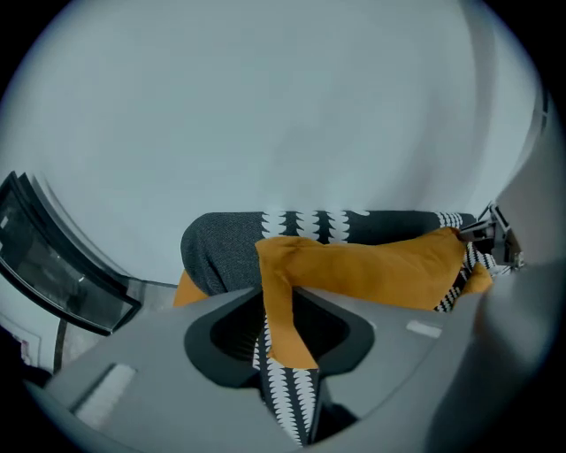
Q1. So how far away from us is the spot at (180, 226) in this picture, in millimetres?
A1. 272 millimetres

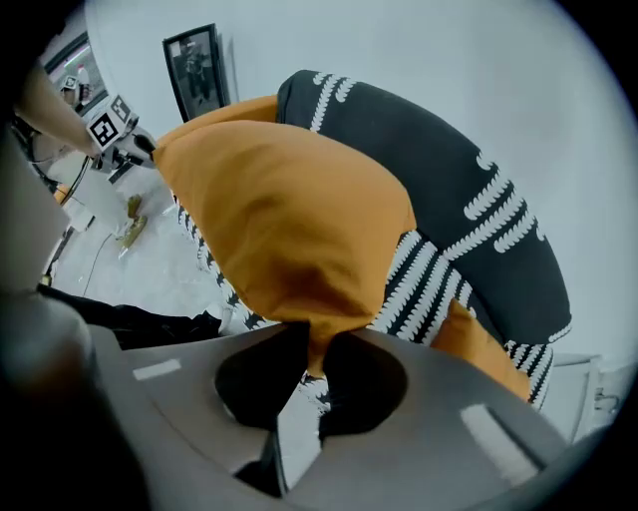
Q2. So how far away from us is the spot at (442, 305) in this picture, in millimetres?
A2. 346 millimetres

